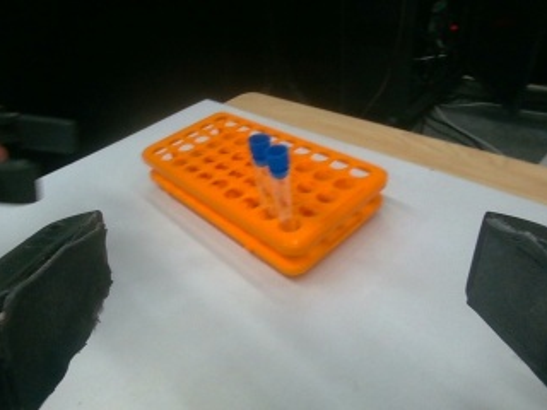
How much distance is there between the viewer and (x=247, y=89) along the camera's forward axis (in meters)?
1.627

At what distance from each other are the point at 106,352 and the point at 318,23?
1469 millimetres

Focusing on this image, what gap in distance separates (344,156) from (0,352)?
0.324 m

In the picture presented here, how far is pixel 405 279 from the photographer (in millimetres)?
294

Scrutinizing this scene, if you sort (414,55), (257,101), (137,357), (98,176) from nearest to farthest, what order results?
(137,357), (98,176), (257,101), (414,55)

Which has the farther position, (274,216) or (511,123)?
(511,123)

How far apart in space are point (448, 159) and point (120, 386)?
0.412m

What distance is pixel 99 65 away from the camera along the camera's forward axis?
3.417 feet

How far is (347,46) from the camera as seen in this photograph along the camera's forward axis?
1.472 m

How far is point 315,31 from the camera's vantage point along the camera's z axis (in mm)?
1477

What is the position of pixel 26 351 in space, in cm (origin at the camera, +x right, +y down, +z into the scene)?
(-4.0, 2.4, 5.8)

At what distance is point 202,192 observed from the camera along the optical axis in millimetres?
339

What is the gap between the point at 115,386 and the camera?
24.5 cm

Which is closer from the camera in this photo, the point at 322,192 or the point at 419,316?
the point at 419,316

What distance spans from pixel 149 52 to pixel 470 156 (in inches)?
41.68

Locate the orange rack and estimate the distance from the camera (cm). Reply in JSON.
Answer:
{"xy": [229, 171], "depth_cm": 35.5}

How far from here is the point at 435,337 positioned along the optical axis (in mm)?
253

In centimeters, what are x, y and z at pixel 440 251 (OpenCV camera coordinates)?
(13.6, 3.8, 31.3)
